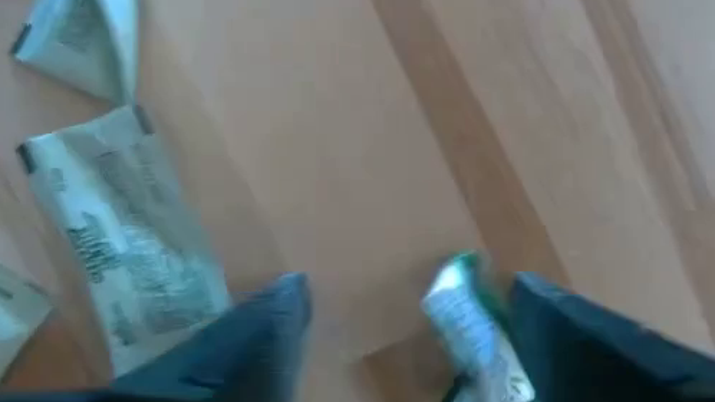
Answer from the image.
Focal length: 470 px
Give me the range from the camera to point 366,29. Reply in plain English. The camera sees point 366,29 at a depth of 10.1 cm.
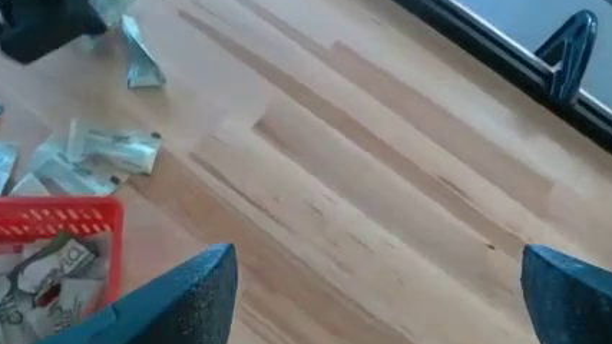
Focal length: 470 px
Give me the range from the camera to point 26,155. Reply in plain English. The camera sees point 26,155 at a depth of 34.7 cm.
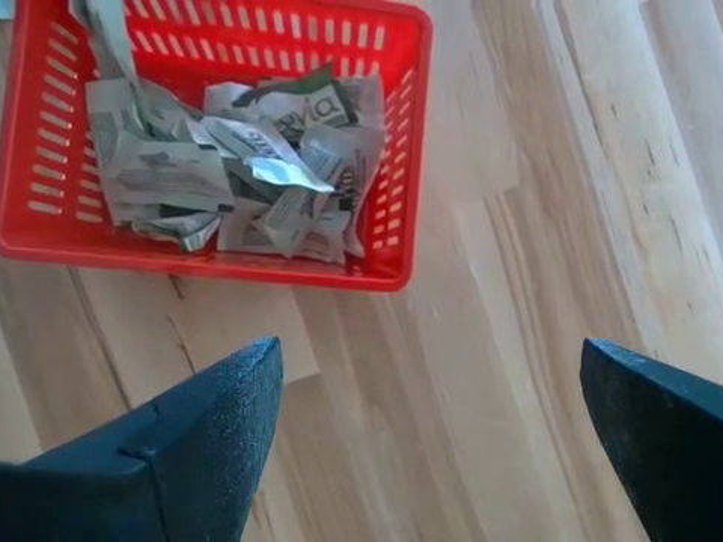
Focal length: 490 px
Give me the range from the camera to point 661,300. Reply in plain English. The camera sees point 661,300 at a depth of 24.8 cm.
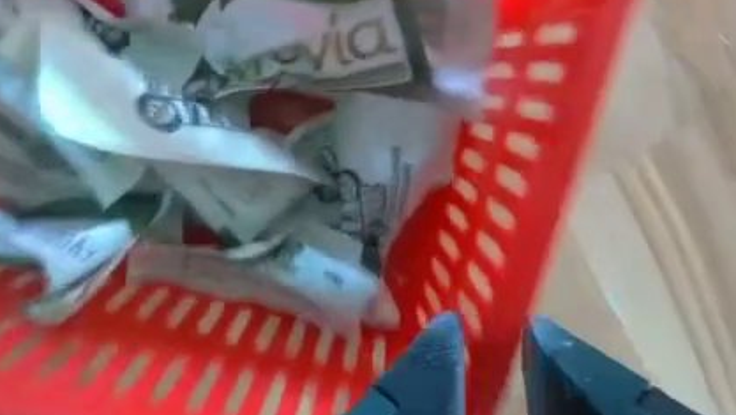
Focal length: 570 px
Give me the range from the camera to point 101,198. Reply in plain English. The camera sees point 101,198 at a depth of 13.1 cm.
